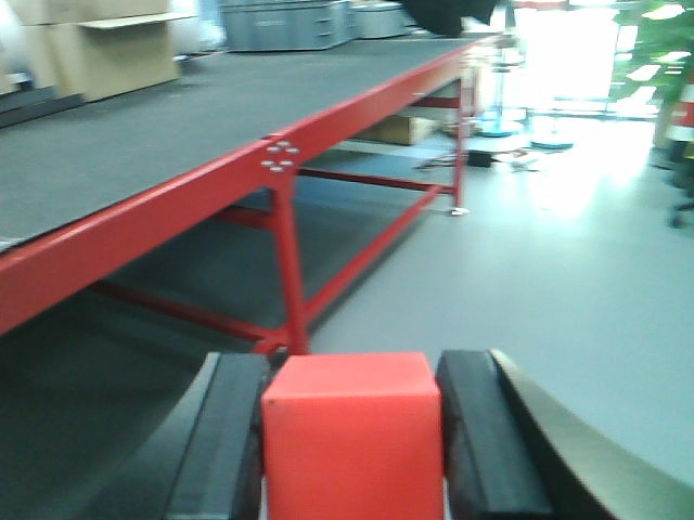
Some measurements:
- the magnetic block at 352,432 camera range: 0.10 meters
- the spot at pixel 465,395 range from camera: 0.10 meters
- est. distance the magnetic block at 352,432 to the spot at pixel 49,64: 2.01 meters
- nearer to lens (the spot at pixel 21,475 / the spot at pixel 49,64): the spot at pixel 21,475
